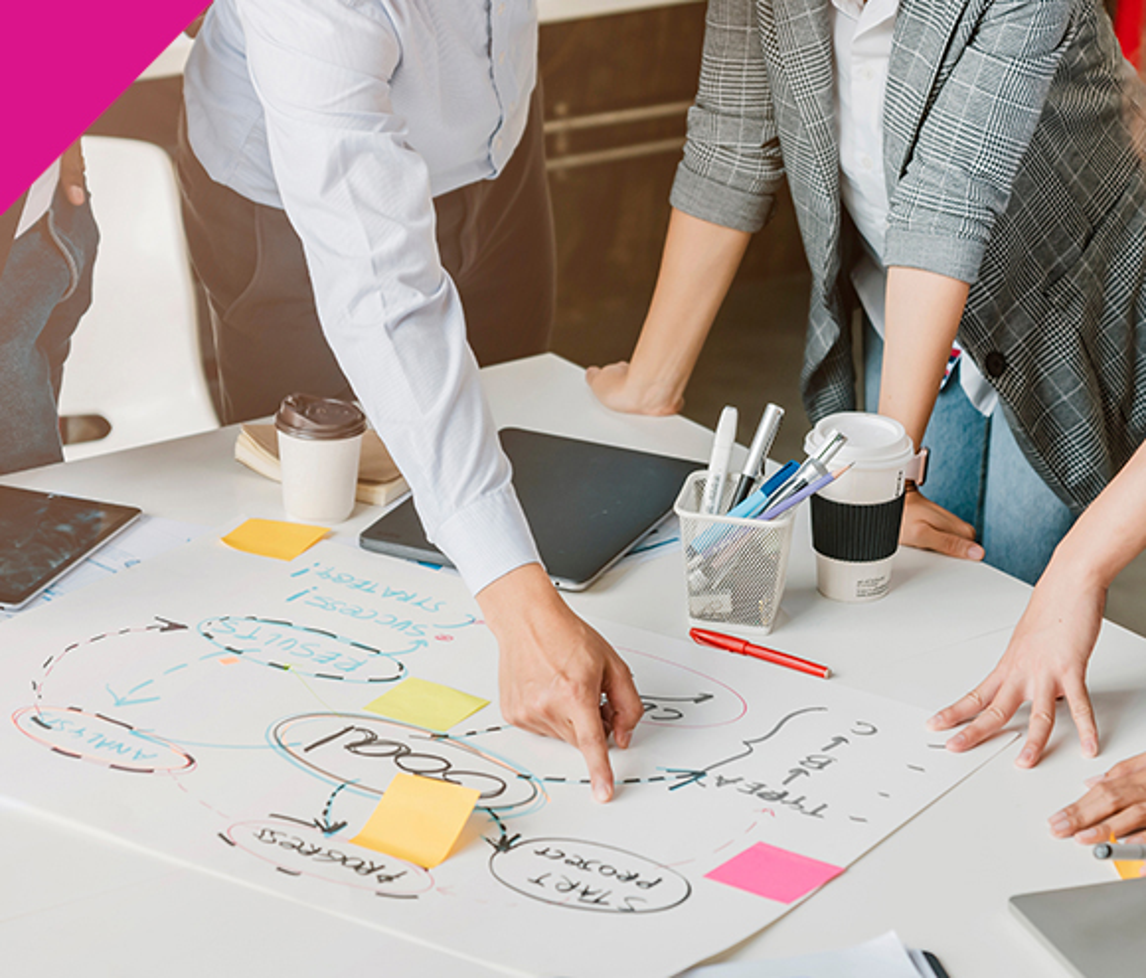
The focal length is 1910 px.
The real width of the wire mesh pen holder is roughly 0.3 feet.
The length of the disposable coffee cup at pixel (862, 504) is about 0.5 feet.
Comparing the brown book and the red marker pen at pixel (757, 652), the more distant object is the brown book.
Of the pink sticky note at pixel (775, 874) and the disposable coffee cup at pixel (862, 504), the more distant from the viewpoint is the disposable coffee cup.
